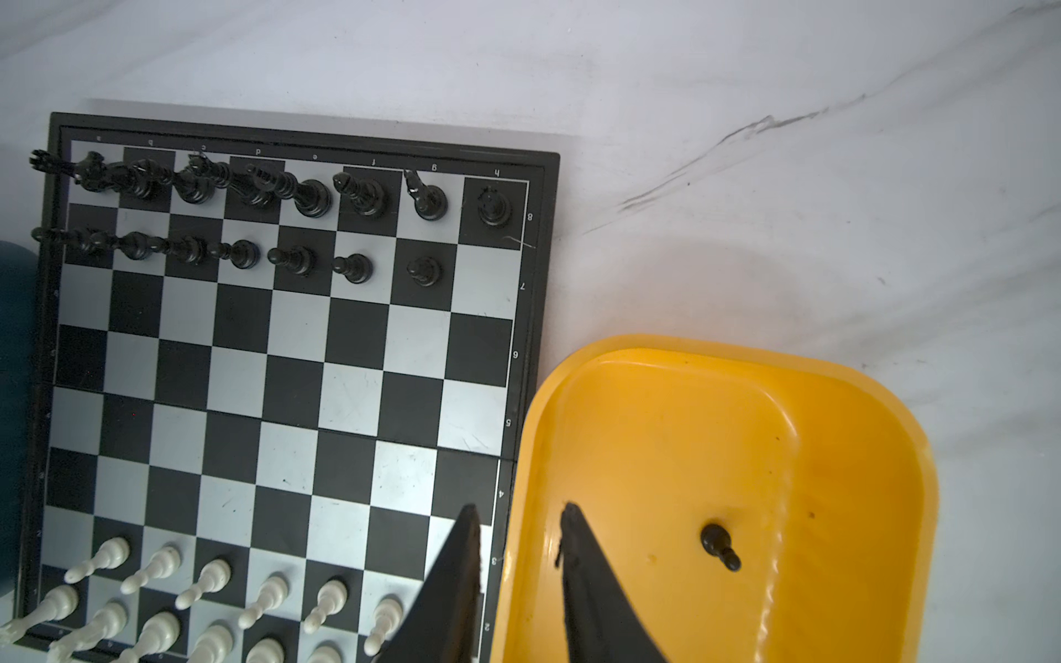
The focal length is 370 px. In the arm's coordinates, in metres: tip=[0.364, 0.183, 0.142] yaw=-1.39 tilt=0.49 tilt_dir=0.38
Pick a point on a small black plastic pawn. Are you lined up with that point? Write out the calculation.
Small black plastic pawn: pixel (355, 266)
Going straight down, the gripper lands at: (528, 442)
Offset right in the image ~ -0.097 m
Offset up in the image ~ 0.077 m
Image right, in the arm's axes = (cos(yaw), sin(yaw)) = (cos(-1.39), sin(-1.39)) = (0.180, -0.984)
Image up, in the arm's axes = (-sin(yaw), cos(yaw)) = (0.984, 0.180)
Move = offset right * image right + offset up * image up = -0.097 * (0.180, -0.984) + 0.077 * (0.984, 0.180) = (0.058, 0.109) m
New position = tip + move = (0.364, 0.183) + (0.058, 0.109) = (0.422, 0.292) m
Distance to move = sqrt(0.058**2 + 0.109**2) = 0.123 m
Lined up (within 0.02 m)? 0.123 >= 0.02, so no
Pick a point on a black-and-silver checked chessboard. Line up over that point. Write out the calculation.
Black-and-silver checked chessboard: pixel (274, 420)
Going straight down, the gripper lands at: (528, 442)
Offset right in the image ~ -0.153 m
Offset up in the image ~ -0.006 m (measured parallel to the ground, though from here the point appears above the landing spot)
Image right, in the arm's axes = (cos(yaw), sin(yaw)) = (cos(-1.39), sin(-1.39)) = (0.180, -0.984)
Image up, in the arm's axes = (-sin(yaw), cos(yaw)) = (0.984, 0.180)
Move = offset right * image right + offset up * image up = -0.153 * (0.180, -0.984) + (-0.006) * (0.984, 0.180) = (-0.033, 0.149) m
New position = tip + move = (0.364, 0.183) + (-0.033, 0.149) = (0.331, 0.332) m
Distance to move = sqrt((-0.033)**2 + 0.149**2) = 0.153 m
Lined up already (within 0.02 m)? 0.153 >= 0.02, so no
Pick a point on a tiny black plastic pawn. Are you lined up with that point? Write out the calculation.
Tiny black plastic pawn: pixel (716, 540)
Going straight down, the gripper lands at: (528, 442)
Offset right in the image ~ 0.099 m
Offset up in the image ~ -0.065 m
Image right, in the arm's axes = (cos(yaw), sin(yaw)) = (cos(-1.39), sin(-1.39)) = (0.180, -0.984)
Image up, in the arm's axes = (-sin(yaw), cos(yaw)) = (0.984, 0.180)
Move = offset right * image right + offset up * image up = 0.099 * (0.180, -0.984) + (-0.065) * (0.984, 0.180) = (-0.046, -0.109) m
New position = tip + move = (0.364, 0.183) + (-0.046, -0.109) = (0.318, 0.074) m
Distance to move = sqrt((-0.046)**2 + (-0.109)**2) = 0.118 m
Lined up (within 0.02 m)? 0.118 >= 0.02, so no
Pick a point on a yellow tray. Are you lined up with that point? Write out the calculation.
Yellow tray: pixel (676, 433)
Going straight down, the gripper lands at: (528, 442)
Offset right in the image ~ 0.080 m
Offset up in the image ~ -0.013 m (measured parallel to the ground, though from here the point appears above the landing spot)
Image right, in the arm's axes = (cos(yaw), sin(yaw)) = (cos(-1.39), sin(-1.39)) = (0.180, -0.984)
Image up, in the arm's axes = (-sin(yaw), cos(yaw)) = (0.984, 0.180)
Move = offset right * image right + offset up * image up = 0.080 * (0.180, -0.984) + (-0.013) * (0.984, 0.180) = (0.002, -0.081) m
New position = tip + move = (0.364, 0.183) + (0.002, -0.081) = (0.366, 0.102) m
Distance to move = sqrt(0.002**2 + (-0.081)**2) = 0.081 m
Lined up (within 0.02 m)? 0.081 >= 0.02, so no
